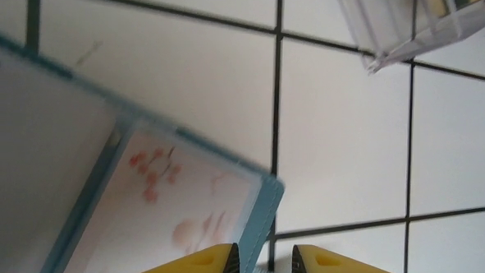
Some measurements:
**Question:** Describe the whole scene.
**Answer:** A gripper is over a pale tiled surface with dark lines between the tiles. On the left is a flat-looking object with a blue-green border and a pale panel with reddish marks. Part of a clear, see-through object shows at the upper right, and the picture is somewhat blurry.

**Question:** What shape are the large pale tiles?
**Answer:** Four-sided, with straight edges

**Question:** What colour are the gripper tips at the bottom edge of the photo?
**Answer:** The gripper tips are yellow and black.

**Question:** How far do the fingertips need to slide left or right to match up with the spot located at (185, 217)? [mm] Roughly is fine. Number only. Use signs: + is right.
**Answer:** -31

